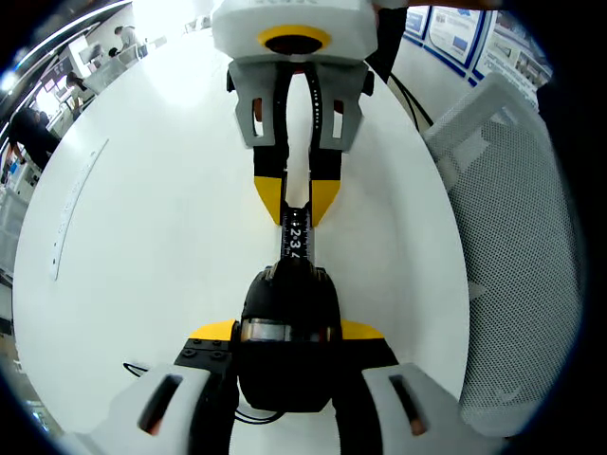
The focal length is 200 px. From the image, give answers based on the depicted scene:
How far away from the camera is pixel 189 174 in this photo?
0.194m

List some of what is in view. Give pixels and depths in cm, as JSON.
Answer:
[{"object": "bench", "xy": [142, 190], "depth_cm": 18.7}]

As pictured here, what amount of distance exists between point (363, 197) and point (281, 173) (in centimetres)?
9.2

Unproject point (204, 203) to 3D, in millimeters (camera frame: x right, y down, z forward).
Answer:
(-89, -28, 180)

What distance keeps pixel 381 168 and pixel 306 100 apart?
0.158 meters

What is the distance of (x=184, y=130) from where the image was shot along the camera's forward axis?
0.744 feet

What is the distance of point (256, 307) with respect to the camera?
2.99 inches

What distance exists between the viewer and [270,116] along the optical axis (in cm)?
11.6

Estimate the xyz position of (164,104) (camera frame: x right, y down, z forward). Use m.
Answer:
(-0.254, -0.247, 0.267)

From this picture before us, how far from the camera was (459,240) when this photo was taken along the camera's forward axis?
0.571ft

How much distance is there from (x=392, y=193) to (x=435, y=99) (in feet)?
6.751

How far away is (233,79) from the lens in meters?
0.098

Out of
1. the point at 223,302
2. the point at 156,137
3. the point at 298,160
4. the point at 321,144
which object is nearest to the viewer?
the point at 321,144

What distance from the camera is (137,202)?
0.181m

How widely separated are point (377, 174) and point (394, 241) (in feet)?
0.252

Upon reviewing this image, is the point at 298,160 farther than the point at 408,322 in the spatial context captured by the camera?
Yes

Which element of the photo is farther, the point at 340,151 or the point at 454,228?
the point at 454,228

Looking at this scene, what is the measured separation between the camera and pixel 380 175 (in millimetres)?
199
